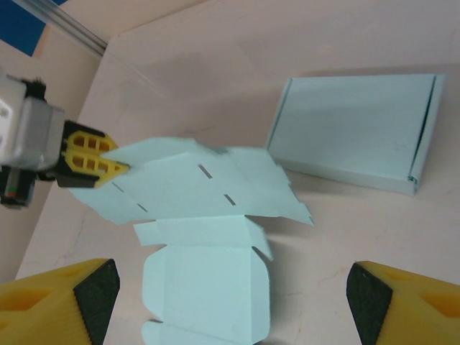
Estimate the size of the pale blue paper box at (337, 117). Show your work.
Actual size ≈ 15.3 cm
Edge pixels: (279, 106), (430, 136)
Size in the image = √((430 - 279)² + (136 - 106)²) = 154 px
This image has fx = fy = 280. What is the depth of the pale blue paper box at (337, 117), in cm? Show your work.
Depth = focal length × actual size / size in the image = 280 × 15.3 / 154 = 27.8 cm
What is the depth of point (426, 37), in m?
0.303
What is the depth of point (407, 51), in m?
0.309
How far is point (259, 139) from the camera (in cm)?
38.5
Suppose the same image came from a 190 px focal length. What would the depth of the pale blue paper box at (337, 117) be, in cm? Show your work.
Depth = focal length × actual size / size in the image = 190 × 15.3 / 154 = 18.9 cm
